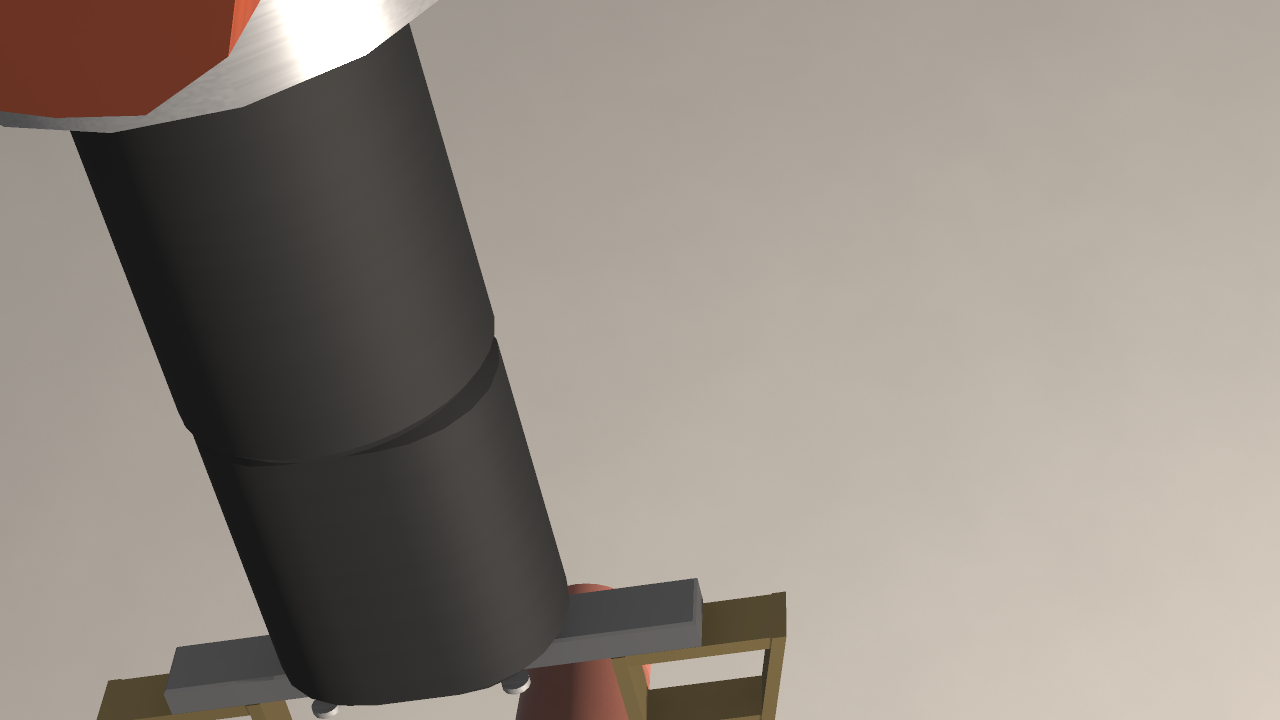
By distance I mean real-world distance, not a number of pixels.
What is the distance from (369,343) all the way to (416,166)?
0.092ft

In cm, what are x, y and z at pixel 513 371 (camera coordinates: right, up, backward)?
(-5.0, -0.5, -103.7)

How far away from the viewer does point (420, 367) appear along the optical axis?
405mm

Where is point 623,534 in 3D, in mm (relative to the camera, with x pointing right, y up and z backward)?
(-6, -67, -999)

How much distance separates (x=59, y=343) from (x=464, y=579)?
64.7 cm

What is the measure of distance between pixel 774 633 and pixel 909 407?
583 millimetres

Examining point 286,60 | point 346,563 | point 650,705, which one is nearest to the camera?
point 286,60

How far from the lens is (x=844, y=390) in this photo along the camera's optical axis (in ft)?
3.391

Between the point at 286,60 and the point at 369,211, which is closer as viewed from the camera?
the point at 286,60

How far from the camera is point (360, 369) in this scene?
39.9cm

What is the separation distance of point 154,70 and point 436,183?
7.0 cm

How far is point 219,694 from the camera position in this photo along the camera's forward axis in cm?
46.4

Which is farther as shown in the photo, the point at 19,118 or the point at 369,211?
the point at 369,211

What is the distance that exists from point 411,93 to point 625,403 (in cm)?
64.1

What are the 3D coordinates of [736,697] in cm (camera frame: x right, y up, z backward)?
(1.7, -6.1, -46.9)

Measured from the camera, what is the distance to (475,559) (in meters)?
0.430

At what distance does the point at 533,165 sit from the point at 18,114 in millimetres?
732

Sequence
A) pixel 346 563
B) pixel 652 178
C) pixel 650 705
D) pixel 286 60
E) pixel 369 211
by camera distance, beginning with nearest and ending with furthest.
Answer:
pixel 286 60, pixel 369 211, pixel 346 563, pixel 650 705, pixel 652 178

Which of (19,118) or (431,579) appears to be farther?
(431,579)

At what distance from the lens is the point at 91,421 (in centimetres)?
102.5

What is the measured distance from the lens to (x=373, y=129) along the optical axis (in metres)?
0.384

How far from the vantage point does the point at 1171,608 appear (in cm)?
98.3

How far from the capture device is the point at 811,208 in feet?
3.543
